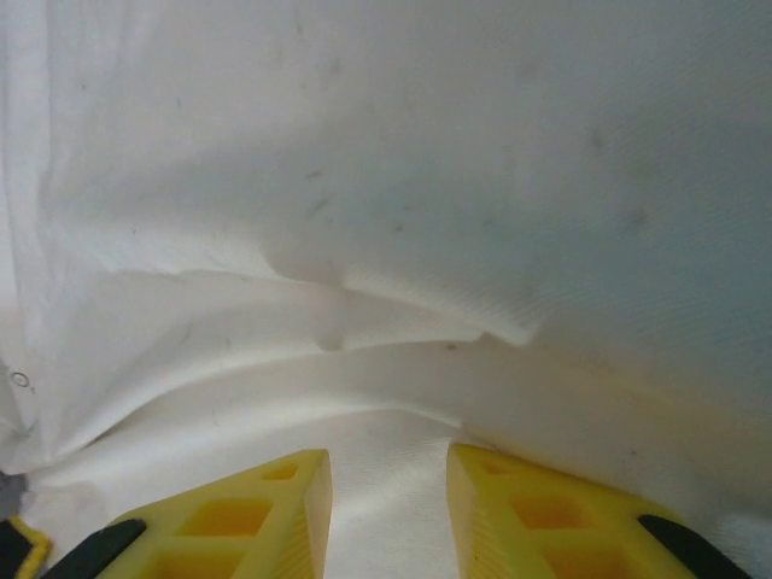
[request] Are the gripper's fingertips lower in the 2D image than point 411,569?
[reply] no
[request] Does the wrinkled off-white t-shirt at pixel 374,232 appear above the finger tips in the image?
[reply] yes
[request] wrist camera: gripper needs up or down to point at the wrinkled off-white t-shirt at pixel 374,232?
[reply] up
